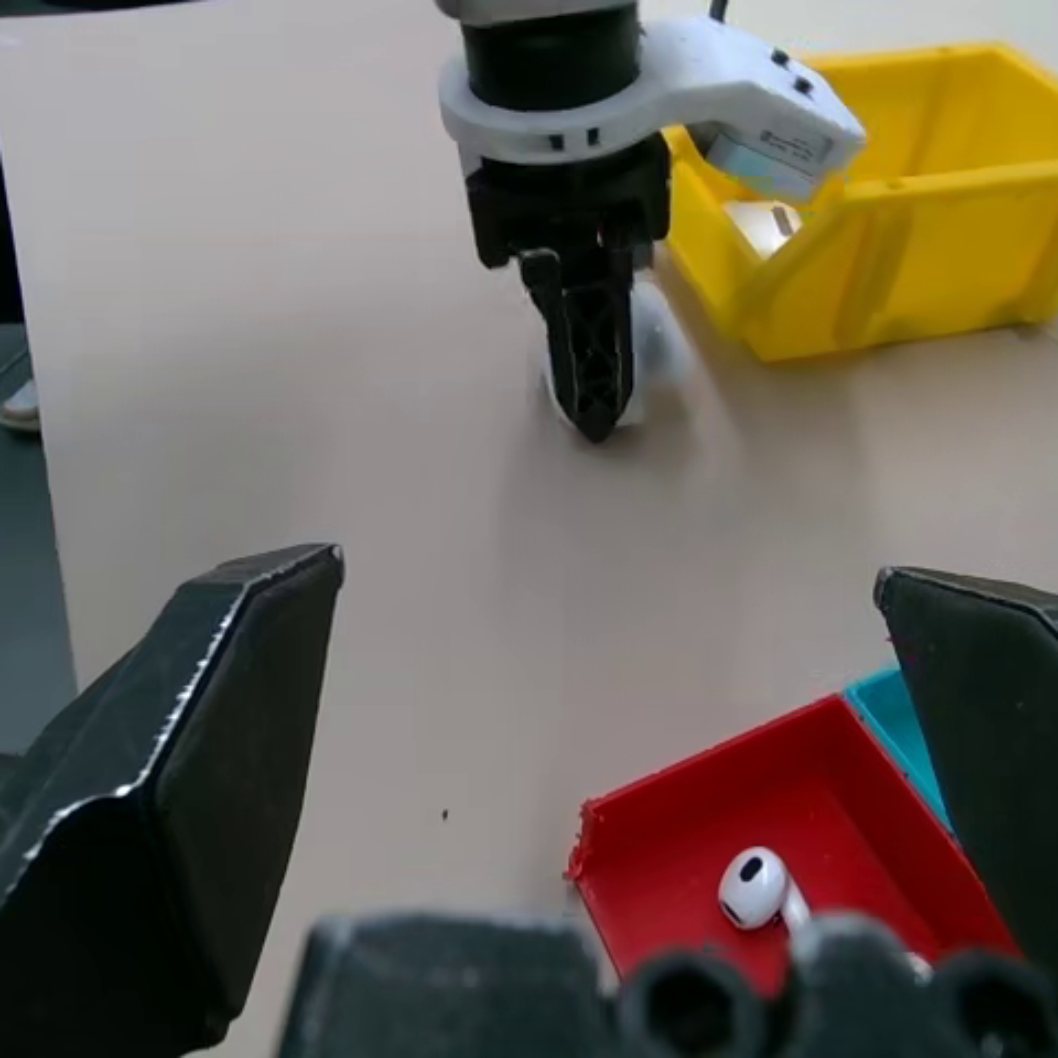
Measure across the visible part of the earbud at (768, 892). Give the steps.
Actual size ≈ 1.7 cm
Edges: (728, 916), (791, 879)
Apparent size = √((791 - 728)² + (916 - 879)²) = 73 px
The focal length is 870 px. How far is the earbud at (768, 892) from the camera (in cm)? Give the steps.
Depth = focal length · actual size / apparent size = 870 · 1.7 / 73 = 20.3 cm
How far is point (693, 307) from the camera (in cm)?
37.8
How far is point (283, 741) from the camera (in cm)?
7.8
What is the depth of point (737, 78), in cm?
25.2
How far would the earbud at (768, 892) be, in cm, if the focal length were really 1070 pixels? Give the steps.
Depth = focal length · actual size / apparent size = 1070 · 1.7 / 73 = 24.9 cm
